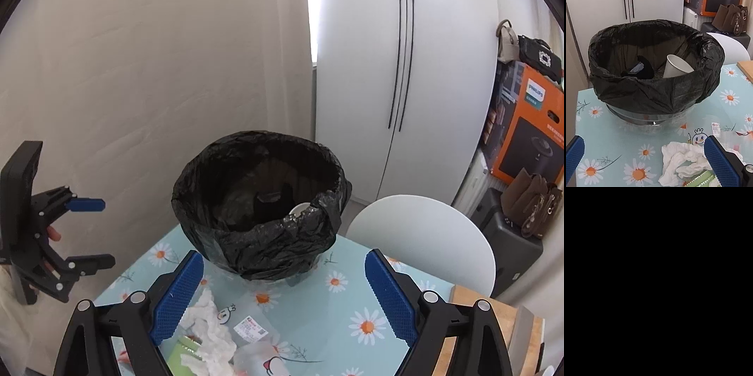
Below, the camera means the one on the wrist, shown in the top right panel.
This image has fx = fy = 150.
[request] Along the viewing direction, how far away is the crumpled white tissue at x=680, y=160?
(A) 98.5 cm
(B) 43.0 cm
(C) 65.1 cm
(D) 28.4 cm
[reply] D
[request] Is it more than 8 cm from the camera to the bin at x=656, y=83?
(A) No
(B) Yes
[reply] B
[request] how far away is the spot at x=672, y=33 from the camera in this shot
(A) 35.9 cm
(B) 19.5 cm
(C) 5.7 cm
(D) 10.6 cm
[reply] A
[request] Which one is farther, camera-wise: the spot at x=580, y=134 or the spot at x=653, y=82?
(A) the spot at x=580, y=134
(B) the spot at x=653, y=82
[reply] A
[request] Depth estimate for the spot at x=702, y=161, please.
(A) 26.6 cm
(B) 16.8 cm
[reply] A
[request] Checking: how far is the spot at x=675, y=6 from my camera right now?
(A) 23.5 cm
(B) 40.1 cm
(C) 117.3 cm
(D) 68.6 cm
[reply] C
